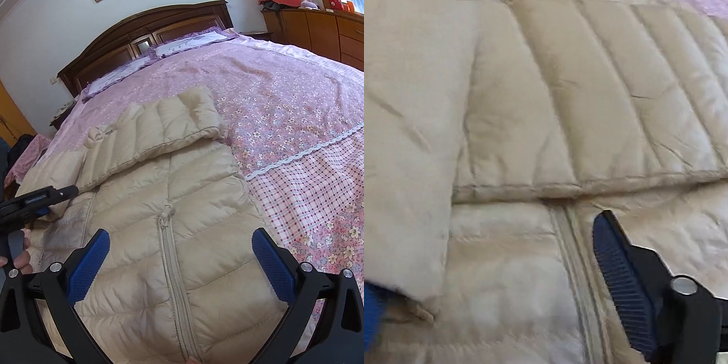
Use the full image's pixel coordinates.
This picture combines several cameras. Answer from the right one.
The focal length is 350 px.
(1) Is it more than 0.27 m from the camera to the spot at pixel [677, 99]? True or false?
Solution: false
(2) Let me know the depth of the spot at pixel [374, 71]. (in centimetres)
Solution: approx. 9.5 cm
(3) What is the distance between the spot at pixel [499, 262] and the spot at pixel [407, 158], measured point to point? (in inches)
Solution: approx. 2.3 in
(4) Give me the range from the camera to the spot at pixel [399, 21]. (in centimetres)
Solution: approx. 10.8 cm
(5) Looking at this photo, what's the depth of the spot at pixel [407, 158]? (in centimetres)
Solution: approx. 9.5 cm
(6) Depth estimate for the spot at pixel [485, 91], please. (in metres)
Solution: approx. 0.147 m
